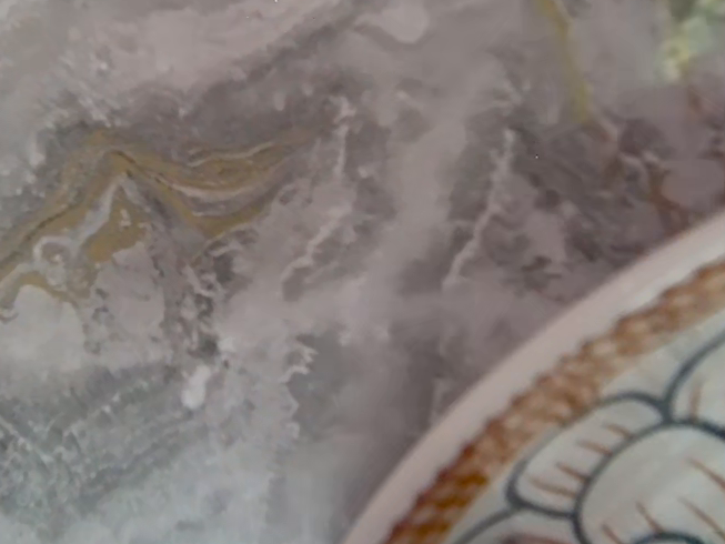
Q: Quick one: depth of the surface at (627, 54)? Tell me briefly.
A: 107 mm from the camera.
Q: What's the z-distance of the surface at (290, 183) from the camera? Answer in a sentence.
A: It's about 116 mm away.
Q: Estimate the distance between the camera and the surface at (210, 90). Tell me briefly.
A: Looks like 113 mm.
